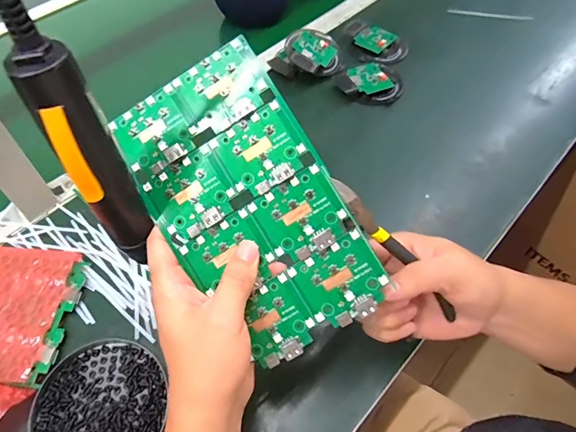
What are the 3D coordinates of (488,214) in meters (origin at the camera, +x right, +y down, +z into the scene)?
(0.237, -0.001, 0.496)

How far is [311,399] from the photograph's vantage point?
35.7 centimetres

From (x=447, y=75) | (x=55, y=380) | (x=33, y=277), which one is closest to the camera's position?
(x=55, y=380)

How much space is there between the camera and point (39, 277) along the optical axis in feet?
1.26

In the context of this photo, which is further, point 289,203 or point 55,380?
point 55,380

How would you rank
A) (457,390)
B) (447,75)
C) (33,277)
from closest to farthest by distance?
(33,277) < (457,390) < (447,75)

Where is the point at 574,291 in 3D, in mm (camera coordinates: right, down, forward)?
(240, 63, 358)

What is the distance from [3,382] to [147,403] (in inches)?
5.18

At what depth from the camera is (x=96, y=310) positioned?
384 mm

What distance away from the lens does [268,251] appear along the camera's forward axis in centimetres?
28.5

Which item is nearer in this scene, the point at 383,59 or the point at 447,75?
the point at 383,59

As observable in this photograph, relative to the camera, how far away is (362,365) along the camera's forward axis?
0.37 metres

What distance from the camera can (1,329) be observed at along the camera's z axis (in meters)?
0.35

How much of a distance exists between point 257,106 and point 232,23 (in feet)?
1.67

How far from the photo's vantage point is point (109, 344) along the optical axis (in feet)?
1.17

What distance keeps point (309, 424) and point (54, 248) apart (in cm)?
32.4

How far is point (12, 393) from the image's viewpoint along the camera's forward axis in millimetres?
321

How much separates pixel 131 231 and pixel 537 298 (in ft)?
1.06

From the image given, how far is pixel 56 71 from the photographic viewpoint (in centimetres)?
18.1

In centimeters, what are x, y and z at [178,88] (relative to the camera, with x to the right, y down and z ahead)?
(-8.1, -9.4, 28.9)

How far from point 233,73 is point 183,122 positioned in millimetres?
51

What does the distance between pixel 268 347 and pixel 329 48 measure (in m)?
0.48

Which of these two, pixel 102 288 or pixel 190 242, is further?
pixel 102 288
